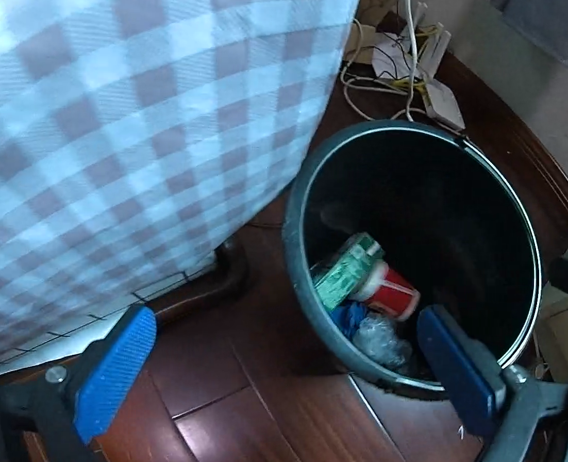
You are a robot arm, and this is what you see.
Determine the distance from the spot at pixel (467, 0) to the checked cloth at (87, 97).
896mm.
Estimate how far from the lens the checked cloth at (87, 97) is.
80mm.
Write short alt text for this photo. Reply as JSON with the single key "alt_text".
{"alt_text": "View from above of a gripper with blue pads near a dark round bin holding a few discarded items, beside a checked cloth on a dark wood floor."}
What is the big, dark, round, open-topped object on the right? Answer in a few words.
A trash bin
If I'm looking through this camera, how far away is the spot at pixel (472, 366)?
71mm.
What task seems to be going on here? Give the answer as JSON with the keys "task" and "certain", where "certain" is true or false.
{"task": "probably putting something into the trash bin or taking something out of it", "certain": false}
